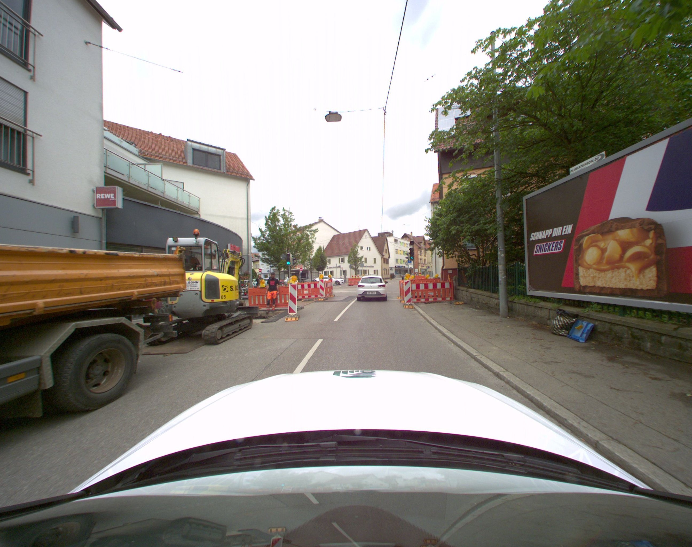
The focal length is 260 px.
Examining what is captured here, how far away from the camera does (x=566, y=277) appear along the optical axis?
596 cm

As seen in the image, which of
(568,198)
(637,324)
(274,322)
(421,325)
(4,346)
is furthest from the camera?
(274,322)

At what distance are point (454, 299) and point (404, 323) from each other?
233 inches

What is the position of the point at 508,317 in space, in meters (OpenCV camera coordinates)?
(4.89, 1.39, 8.03)

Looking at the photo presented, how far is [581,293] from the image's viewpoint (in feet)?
18.2

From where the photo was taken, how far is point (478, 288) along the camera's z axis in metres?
10.6

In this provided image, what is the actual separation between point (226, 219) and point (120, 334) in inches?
825

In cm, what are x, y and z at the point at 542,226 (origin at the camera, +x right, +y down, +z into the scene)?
(494, -116, 668)

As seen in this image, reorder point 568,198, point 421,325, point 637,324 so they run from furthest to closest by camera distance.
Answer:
point 421,325 > point 568,198 > point 637,324

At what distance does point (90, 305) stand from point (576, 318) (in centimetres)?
841

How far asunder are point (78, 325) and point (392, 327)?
20.4 feet

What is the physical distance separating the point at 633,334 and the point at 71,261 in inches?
327

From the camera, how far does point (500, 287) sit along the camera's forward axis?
8080mm

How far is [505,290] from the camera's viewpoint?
807cm

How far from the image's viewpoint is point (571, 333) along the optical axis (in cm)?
565

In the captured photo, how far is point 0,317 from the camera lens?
229 centimetres

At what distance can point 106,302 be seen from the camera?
10.8 ft

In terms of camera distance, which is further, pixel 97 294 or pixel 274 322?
pixel 274 322

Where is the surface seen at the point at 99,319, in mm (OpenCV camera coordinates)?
(-3076, 572, 3176)

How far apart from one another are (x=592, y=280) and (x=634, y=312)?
2.95 feet

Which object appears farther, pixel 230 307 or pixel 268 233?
pixel 268 233

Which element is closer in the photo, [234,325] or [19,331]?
[19,331]

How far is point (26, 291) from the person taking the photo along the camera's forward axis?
2446 mm
